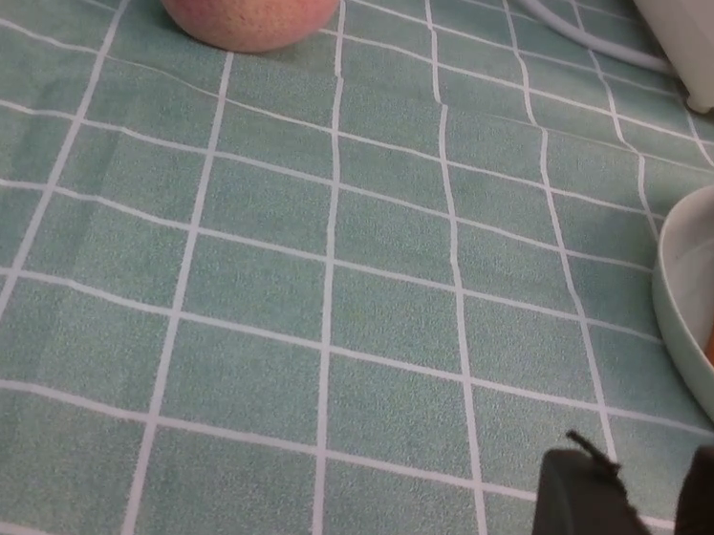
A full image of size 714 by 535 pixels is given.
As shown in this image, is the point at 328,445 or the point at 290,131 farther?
the point at 290,131

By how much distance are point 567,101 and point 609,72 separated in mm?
53

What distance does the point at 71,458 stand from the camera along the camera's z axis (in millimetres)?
199

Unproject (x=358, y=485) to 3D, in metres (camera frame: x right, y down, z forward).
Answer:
(0.000, 0.058, 0.228)

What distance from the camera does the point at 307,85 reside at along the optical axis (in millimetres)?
356

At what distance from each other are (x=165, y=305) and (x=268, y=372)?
35 mm

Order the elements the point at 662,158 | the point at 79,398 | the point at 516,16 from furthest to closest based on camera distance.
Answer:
the point at 516,16, the point at 662,158, the point at 79,398

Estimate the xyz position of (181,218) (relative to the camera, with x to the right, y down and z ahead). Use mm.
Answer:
(-56, -16, 272)

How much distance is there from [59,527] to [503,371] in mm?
150

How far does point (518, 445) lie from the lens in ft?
0.862

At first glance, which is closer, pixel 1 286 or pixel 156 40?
pixel 1 286

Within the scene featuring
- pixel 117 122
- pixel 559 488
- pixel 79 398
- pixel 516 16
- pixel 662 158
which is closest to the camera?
pixel 559 488

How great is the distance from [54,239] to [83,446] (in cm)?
6.9

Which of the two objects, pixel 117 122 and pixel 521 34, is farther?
pixel 521 34

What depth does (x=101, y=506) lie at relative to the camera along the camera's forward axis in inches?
7.64

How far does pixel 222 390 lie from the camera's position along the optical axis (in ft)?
0.758

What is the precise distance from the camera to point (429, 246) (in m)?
0.314

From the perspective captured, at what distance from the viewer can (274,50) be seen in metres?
0.364

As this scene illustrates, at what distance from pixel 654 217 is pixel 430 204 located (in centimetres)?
10.9

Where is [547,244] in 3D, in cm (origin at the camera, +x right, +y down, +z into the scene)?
(7.4, -0.9, 34.4)

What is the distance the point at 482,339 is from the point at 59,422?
0.469ft

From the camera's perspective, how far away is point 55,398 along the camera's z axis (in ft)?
0.683

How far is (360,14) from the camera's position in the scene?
16.55 inches
